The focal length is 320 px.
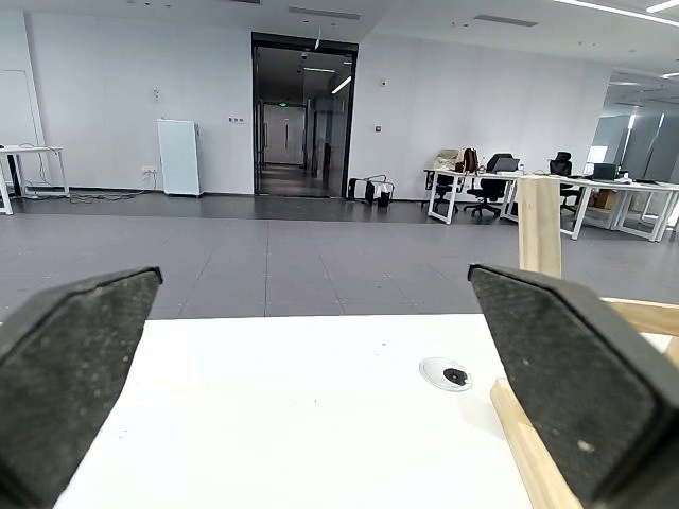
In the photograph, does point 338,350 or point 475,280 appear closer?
point 475,280

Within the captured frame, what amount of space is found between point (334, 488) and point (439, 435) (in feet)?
0.390

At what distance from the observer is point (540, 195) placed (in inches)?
10.73

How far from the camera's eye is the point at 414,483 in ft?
0.870

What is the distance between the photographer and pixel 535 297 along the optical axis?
68 mm

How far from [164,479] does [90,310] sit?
25.6 cm

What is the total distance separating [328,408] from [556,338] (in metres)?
0.310

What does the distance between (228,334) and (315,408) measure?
0.617 feet

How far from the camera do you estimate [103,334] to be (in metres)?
0.071

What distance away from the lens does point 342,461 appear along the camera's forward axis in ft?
0.915

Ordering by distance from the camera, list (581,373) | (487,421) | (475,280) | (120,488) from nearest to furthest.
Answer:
(581,373)
(475,280)
(120,488)
(487,421)

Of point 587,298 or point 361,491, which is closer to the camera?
point 587,298

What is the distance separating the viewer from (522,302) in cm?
7.2

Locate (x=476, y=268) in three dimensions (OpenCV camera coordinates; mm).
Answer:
(40, 0, 91)

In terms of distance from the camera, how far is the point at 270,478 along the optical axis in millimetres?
259

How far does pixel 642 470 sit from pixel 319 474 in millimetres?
267

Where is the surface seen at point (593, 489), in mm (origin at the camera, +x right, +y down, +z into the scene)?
(43, 37, 54)

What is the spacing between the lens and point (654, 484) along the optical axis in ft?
0.146

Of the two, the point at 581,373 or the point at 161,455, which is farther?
the point at 161,455

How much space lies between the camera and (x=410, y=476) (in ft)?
0.887

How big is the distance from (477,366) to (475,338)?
0.077m

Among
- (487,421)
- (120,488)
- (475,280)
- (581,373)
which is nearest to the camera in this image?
(581,373)

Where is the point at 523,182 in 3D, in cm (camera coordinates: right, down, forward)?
(16.4, -7.4, 28.2)
